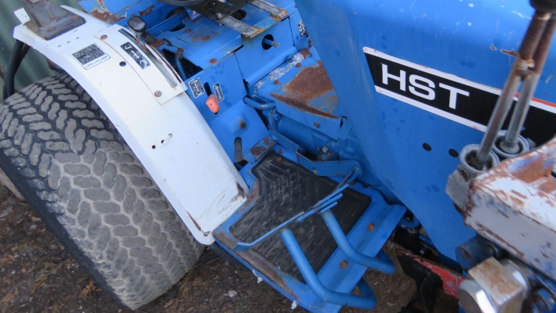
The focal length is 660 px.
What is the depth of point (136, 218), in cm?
138.2
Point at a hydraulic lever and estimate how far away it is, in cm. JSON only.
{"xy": [534, 47], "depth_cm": 77.4}
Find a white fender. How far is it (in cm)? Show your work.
Pixel: (150, 118)
Opposite edges: (23, 9), (232, 212)
Span in pixels = √((232 − 23)² + (212 − 9)²) = 291 px
Real span ≈ 59.7 cm
Depth = focal length × real span ÷ span in pixels = 660 × 59.7 ÷ 291 = 135.4 cm
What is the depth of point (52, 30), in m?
1.395
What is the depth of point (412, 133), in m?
1.071
